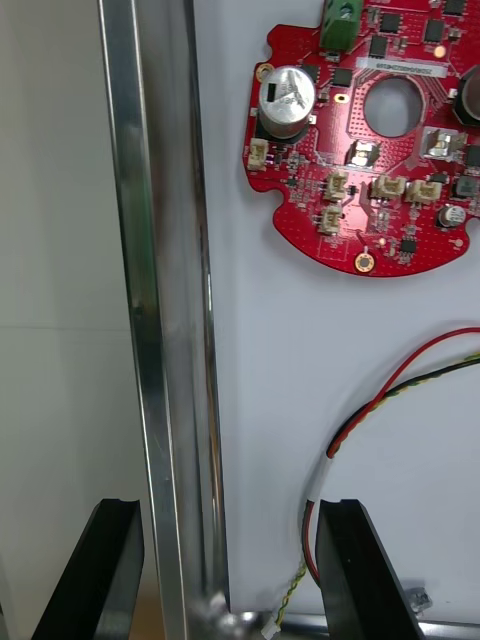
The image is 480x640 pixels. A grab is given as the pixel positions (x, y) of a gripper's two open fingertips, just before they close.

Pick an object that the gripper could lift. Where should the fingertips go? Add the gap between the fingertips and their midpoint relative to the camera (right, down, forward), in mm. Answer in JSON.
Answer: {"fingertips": [[225, 102], [345, 123]], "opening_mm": 38, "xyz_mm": [17, -64, 122]}

